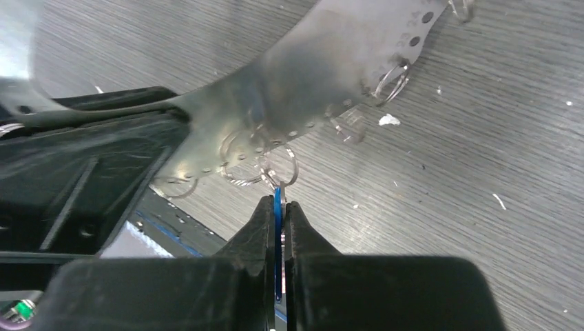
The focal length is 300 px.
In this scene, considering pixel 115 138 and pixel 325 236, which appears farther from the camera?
pixel 325 236

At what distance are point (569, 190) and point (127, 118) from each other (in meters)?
0.182

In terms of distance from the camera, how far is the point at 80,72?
0.948 ft

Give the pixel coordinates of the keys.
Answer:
[277,196]

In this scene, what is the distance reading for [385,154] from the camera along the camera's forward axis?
0.526 feet

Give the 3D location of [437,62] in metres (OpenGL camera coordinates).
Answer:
(0.063, 0.045, -0.125)

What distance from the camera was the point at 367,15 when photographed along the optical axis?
0.399 ft

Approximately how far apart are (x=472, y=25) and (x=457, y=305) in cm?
12.0

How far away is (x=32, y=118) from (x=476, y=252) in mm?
213

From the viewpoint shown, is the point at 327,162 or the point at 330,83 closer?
the point at 330,83

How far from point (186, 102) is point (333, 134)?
0.085 m

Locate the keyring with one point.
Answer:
(295,165)

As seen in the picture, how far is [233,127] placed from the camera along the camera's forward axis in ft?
0.451

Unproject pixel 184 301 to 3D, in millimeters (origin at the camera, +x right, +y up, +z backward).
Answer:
(-11, -14, -31)

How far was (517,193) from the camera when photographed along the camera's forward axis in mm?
135

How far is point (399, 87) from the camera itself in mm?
139

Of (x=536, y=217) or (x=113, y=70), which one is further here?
(x=113, y=70)

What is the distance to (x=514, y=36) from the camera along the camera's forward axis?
0.355ft

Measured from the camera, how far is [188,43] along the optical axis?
0.195 metres
